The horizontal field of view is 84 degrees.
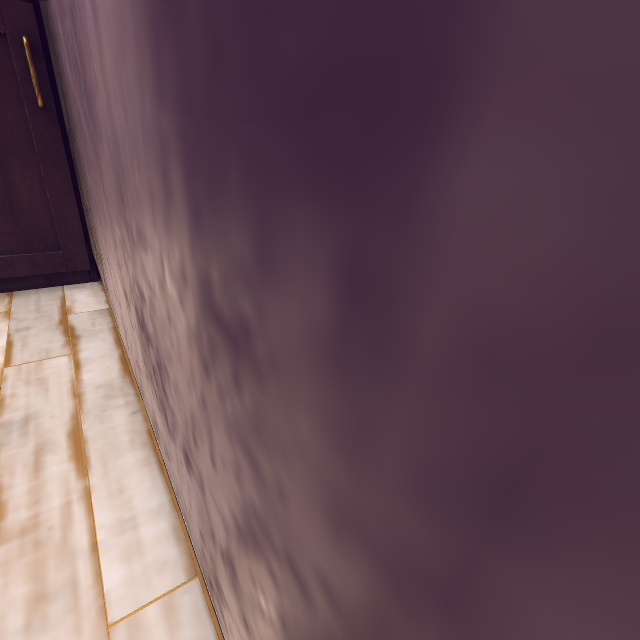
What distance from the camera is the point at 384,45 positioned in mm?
61

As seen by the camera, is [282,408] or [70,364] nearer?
[282,408]

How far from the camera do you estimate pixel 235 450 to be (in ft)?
0.637

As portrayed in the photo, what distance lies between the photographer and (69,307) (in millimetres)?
935

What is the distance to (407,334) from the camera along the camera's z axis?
0.230 ft

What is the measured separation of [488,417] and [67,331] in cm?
100.0

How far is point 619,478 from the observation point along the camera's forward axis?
4.5cm

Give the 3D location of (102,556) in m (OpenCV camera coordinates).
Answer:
(-0.266, 0.289, 0.432)

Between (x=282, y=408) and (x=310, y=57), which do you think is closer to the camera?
(x=310, y=57)

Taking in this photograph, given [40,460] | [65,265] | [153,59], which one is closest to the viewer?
[153,59]

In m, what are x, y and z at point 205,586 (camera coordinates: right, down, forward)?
(-0.135, 0.314, 0.416)

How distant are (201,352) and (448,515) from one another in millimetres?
175

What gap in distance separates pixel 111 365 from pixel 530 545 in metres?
0.839

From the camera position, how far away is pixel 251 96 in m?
0.103

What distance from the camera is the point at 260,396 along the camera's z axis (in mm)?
145

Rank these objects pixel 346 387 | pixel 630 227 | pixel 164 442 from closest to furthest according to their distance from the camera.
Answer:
pixel 630 227 < pixel 346 387 < pixel 164 442

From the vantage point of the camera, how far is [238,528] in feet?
0.738

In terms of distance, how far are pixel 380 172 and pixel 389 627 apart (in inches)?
4.60

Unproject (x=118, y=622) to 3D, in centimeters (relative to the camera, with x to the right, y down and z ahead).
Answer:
(-21.6, 32.4, 37.9)

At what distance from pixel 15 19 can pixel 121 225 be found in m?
0.741

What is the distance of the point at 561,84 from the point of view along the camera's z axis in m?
0.042

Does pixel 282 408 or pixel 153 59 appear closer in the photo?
pixel 282 408

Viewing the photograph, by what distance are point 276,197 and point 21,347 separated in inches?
36.45
